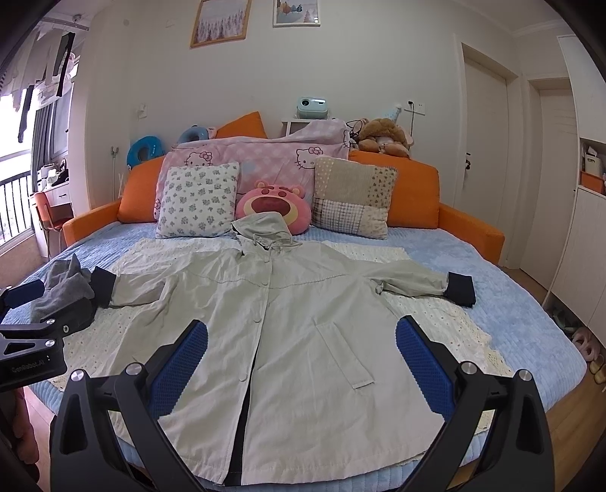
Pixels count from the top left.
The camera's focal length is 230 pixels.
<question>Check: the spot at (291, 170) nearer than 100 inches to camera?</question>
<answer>yes</answer>
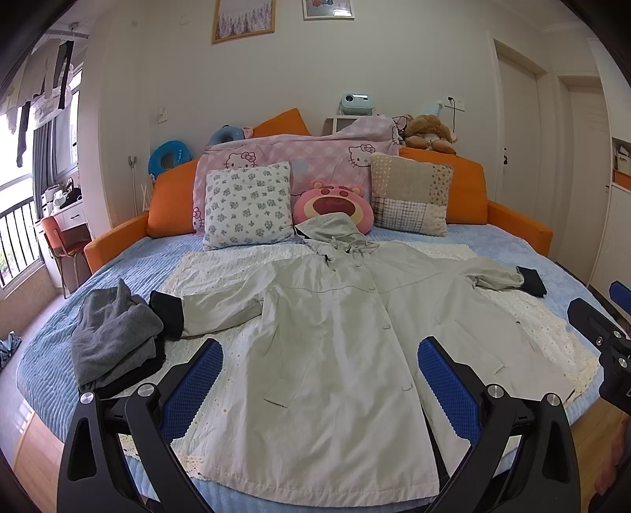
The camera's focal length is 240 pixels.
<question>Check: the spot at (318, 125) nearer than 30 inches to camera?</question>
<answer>no</answer>
